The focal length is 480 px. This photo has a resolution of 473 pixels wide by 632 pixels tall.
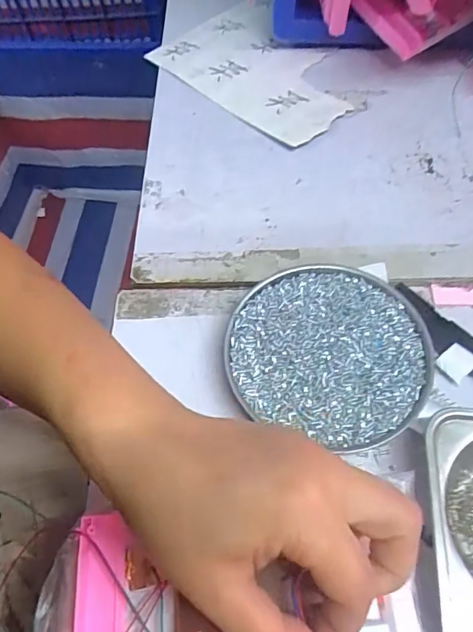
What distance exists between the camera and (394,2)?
46.8 cm

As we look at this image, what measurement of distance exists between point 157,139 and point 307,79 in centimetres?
17.1

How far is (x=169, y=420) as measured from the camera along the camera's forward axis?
21.5cm

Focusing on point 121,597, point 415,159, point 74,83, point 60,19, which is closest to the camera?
point 121,597

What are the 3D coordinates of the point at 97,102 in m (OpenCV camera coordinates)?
(-0.316, -0.484, 1.094)

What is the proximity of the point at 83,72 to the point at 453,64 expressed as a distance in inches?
31.62

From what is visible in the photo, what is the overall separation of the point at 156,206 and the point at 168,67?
20.5 cm

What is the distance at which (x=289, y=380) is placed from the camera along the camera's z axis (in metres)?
0.32

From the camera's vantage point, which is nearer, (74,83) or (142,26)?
(74,83)

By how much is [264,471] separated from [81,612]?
5.18 inches

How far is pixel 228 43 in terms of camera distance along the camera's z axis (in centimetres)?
54.5

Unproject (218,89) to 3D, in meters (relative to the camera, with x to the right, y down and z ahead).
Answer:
(-0.019, -0.235, 0.499)

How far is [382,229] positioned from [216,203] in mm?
141

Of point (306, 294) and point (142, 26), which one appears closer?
point (306, 294)

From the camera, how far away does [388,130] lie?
1.496 ft

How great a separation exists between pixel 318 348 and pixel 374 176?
18.4cm

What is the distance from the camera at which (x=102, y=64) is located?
0.99 metres

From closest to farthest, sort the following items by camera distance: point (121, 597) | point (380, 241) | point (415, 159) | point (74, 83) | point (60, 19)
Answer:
point (121, 597) → point (380, 241) → point (415, 159) → point (74, 83) → point (60, 19)

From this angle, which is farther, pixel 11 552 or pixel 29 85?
pixel 29 85

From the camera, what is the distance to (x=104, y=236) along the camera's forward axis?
1408mm

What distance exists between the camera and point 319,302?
0.35 meters

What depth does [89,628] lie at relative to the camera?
0.23 m

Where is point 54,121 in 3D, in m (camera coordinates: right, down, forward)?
(-0.432, -0.461, 1.143)
